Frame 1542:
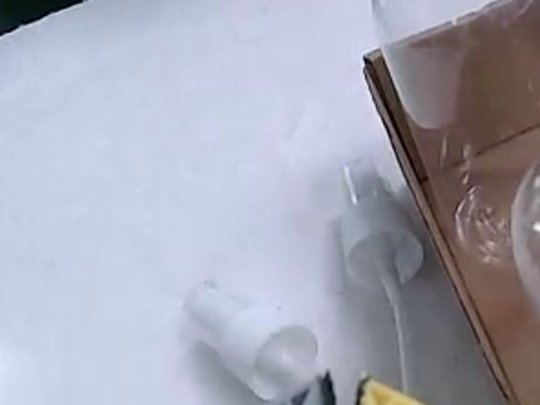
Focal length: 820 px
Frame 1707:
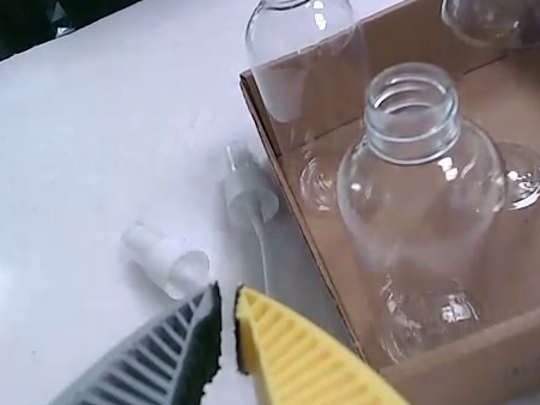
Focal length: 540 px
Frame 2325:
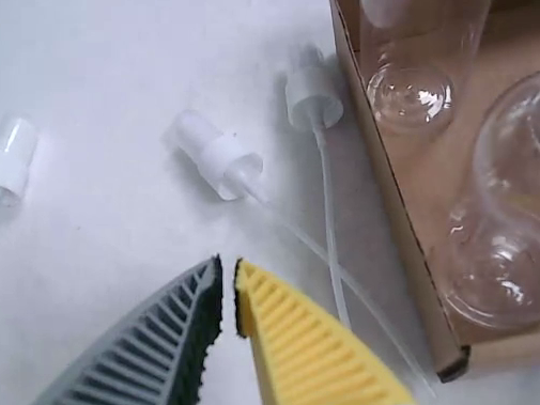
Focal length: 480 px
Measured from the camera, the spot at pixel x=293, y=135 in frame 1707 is 220 mm away.
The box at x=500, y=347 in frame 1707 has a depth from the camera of 138 mm.
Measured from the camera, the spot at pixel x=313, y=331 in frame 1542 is 242 mm away.
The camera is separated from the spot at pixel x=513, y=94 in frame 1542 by 204 mm.
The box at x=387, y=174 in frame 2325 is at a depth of 157 mm.
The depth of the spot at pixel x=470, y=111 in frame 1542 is 208 mm.
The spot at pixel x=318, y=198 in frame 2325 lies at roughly 199 mm from the camera.
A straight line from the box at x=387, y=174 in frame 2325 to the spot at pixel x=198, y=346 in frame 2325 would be 85 mm long.
